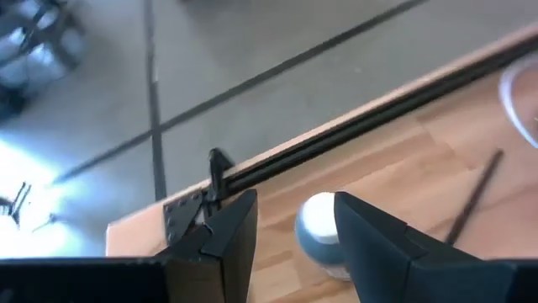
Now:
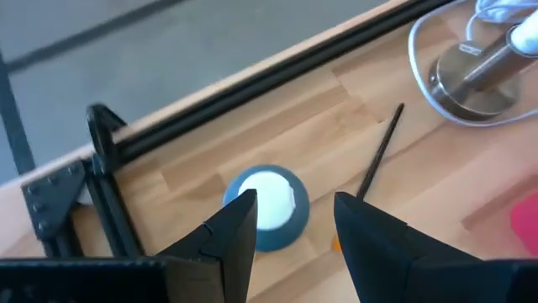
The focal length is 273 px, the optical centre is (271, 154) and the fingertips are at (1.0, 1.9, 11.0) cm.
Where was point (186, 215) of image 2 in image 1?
[270, 244]
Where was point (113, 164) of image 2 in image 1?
[222, 195]
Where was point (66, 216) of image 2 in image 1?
[186, 231]
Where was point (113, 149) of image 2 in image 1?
[223, 183]
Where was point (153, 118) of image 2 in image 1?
[253, 160]
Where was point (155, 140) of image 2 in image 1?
[253, 178]
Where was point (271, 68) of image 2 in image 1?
[353, 119]
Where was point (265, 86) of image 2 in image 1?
[348, 134]
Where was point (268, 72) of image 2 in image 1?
[350, 123]
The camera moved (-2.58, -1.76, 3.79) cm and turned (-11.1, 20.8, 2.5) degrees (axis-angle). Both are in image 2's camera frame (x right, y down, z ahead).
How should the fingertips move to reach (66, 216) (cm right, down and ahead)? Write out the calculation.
Same point in image 1: (186, 231)
Lens distortion: small
With the camera's turn undone = (186, 231) rotated by (11.1, -20.8, -2.5) degrees = (67, 192)
Shift in y = 192 - 216 = -24 px
Pixels from centre = 192 - 154 = 38 px
Depth = (focal length * move down - pixels from centre * move ahead) / shift = (273 * (-1.76) - 38 * 3.79) / (-24) = (-480.48 - 144.02) / (-24) = -624.5 / (-24) = 26.0 cm
Right of the camera ≈ -19.8 cm
Down from the camera ≈ 6.0 cm
Offset = (right, down, depth) - fingertips = (-19.8, 6.0, 26.0) - (1.0, 1.9, 11.0) = (-20.8, 4.1, 15.0) cm
Would closing now pinch that exact spot? no
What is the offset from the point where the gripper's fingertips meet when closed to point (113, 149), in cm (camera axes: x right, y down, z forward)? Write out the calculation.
Same point in image 1: (223, 183)
Lens distortion: small
With the camera's turn undone = (223, 183) rotated by (11.1, -20.8, -2.5) degrees = (109, 134)
Shift in y = 134 - 149 = -15 px
Pixels from centre = 134 - 154 = -20 px
Depth = (focal length * move down - pixels from centre * move ahead) / shift = (273 * (-1.76) - (-20) * 3.79) / (-15) = (-480.48 - (-75.8)) / (-15) = -404.68 / (-15) = 27.0 cm
Right of the camera = (x - centre x) * depth / focal length = (113 - 271) * 27.0 / 273 = -15.6 cm
Down from the camera = (y - centre y) * depth / focal length = (149 - 154) * 27.0 / 273 = -0.5 cm
Offset = (right, down, depth) - fingertips = (-15.6, -0.5, 27.0) - (1.0, 1.9, 11.0) = (-16.6, -2.4, 16.0) cm
Would closing now pinch that exact spot? no
